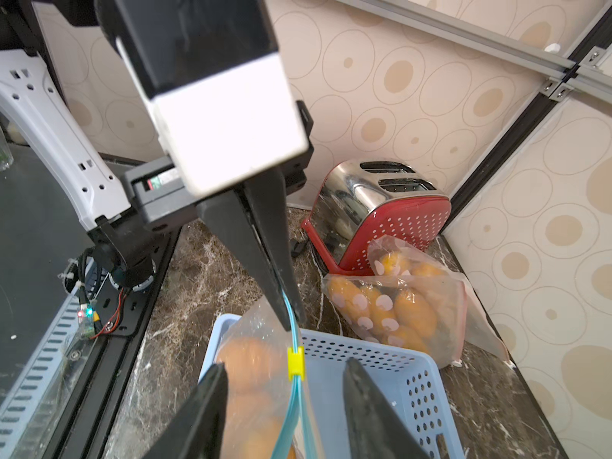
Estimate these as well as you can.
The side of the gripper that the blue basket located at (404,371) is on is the right.
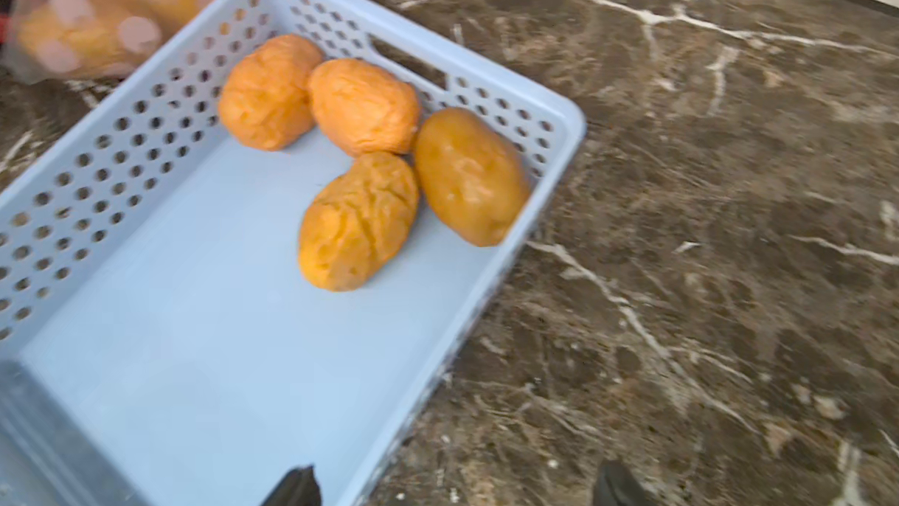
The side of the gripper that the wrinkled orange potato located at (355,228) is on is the left.
